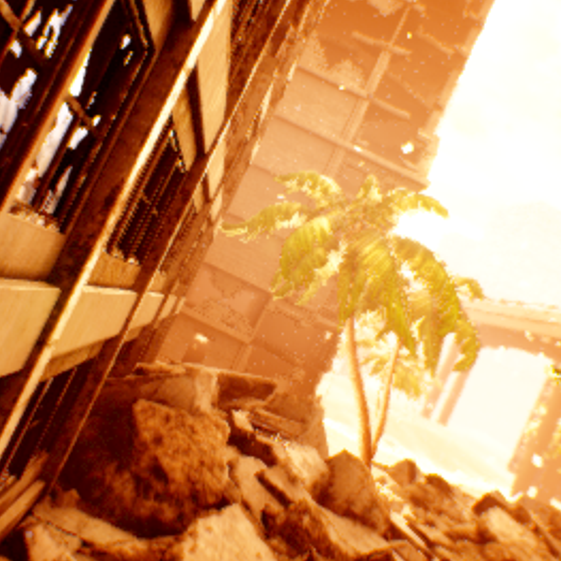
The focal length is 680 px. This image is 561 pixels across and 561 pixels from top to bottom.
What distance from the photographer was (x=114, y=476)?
1088 cm

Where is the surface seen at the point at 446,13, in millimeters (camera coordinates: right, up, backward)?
(10572, 17389, -44830)

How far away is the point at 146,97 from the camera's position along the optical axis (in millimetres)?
5256

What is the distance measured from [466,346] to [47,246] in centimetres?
2771

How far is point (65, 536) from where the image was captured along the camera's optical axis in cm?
904

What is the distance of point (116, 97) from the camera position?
4955 mm

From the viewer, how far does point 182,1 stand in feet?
16.1

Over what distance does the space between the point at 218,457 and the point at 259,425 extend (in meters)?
3.49

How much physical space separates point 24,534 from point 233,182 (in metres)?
13.8

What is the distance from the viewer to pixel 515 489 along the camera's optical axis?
76.4 metres

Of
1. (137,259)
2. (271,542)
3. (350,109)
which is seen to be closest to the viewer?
(137,259)

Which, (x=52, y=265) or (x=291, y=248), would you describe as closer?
(x=52, y=265)

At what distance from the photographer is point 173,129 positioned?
7422mm

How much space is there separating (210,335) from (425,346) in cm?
1382

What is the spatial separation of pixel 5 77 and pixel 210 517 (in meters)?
9.37

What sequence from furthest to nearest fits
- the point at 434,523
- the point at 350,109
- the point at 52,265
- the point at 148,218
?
the point at 350,109, the point at 434,523, the point at 148,218, the point at 52,265

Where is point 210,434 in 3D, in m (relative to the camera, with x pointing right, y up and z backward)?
(-1.27, -2.63, -11.79)

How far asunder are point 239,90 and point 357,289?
44.5ft

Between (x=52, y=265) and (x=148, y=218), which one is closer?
(x=52, y=265)

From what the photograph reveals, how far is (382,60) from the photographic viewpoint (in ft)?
130

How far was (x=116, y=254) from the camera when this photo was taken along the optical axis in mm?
7826

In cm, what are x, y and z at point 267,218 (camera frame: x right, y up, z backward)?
(-59, 231, -2513)
